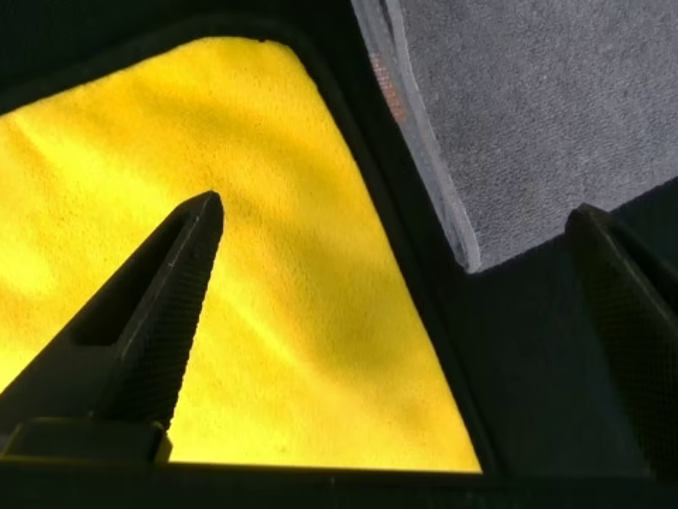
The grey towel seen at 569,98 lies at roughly 0.188 m from the camera.
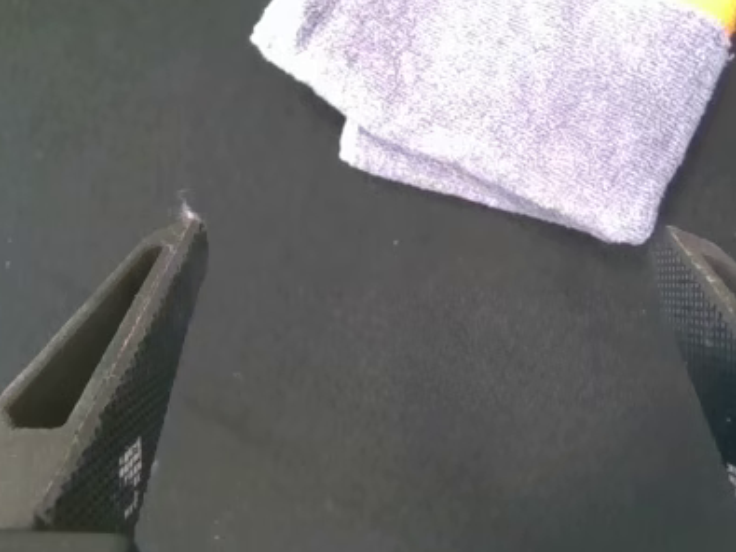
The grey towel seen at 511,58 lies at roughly 0.232 m from the camera.
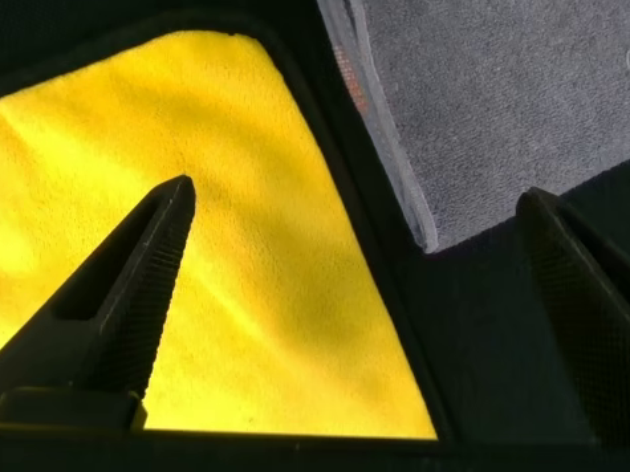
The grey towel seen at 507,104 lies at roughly 0.189 m from the camera.
